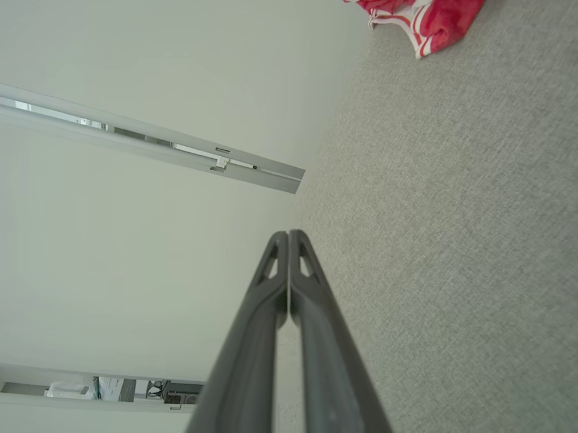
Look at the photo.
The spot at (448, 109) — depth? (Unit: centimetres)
20.0 centimetres
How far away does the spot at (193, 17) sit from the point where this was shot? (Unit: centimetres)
58.3 centimetres
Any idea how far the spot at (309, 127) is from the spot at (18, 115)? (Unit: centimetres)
66.5 centimetres
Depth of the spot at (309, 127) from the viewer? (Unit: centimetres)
74.1 centimetres
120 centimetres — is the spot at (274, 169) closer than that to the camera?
yes
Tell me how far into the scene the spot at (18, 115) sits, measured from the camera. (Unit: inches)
24.3 inches
